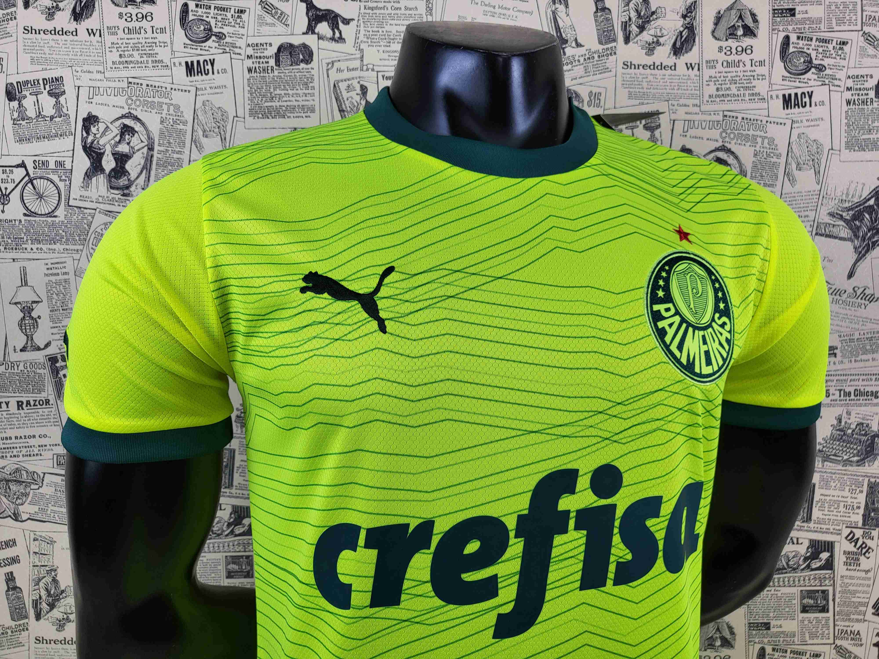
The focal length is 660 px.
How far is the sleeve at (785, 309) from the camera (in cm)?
56.1
